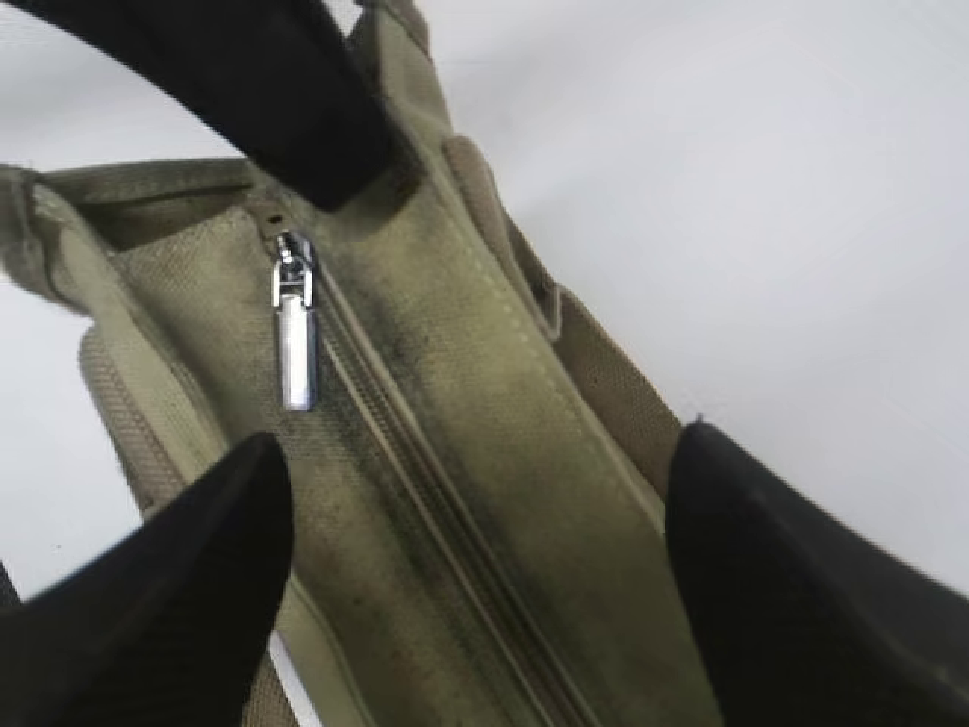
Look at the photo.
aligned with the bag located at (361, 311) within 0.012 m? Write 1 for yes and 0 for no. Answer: 0
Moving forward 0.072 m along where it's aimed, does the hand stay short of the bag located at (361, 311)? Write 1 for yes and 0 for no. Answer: 0
